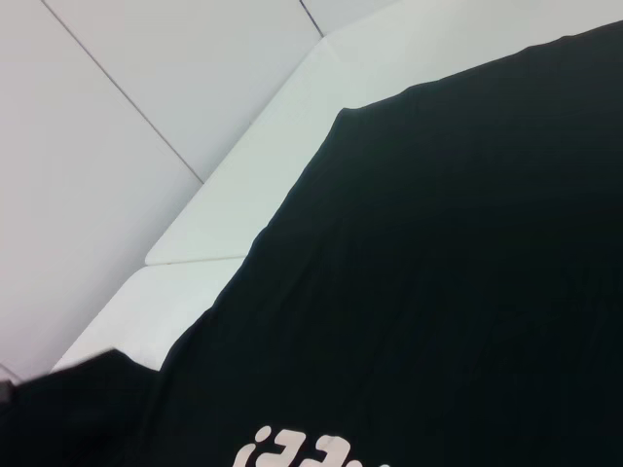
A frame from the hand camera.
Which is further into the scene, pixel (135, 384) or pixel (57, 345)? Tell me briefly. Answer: Pixel (57, 345), it's more distant.
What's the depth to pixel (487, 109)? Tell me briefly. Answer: Roughly 576 millimetres.
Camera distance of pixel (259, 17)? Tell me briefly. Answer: Somewhere near 1015 millimetres.
